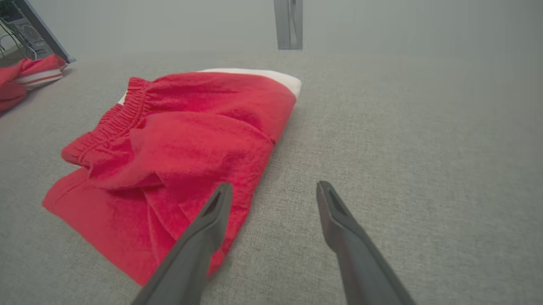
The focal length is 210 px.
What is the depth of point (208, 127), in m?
0.14
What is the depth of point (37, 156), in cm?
22.3
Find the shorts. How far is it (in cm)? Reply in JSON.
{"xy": [177, 143], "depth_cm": 12.9}
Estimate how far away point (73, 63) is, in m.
0.43
